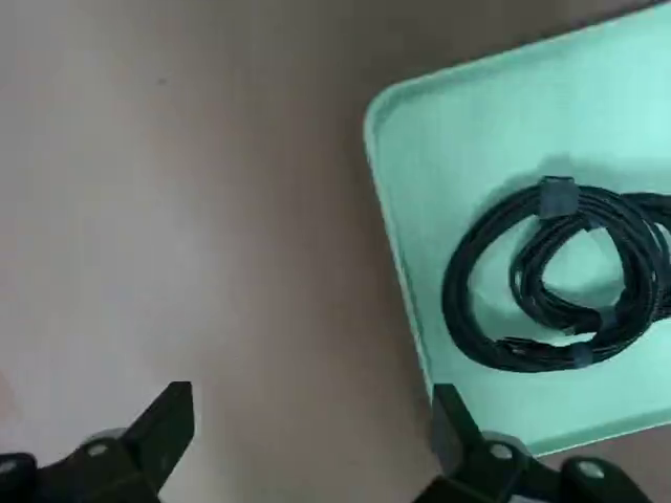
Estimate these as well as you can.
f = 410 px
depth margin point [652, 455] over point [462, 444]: 32.6 cm.
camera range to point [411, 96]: 30.5 cm.
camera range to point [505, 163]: 32.5 cm.
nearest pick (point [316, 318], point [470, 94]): Point [470, 94].
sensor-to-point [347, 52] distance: 29.4 cm.
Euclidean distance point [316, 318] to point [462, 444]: 26.0 cm.
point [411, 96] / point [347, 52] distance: 5.7 cm.
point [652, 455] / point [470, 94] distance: 42.7 cm.
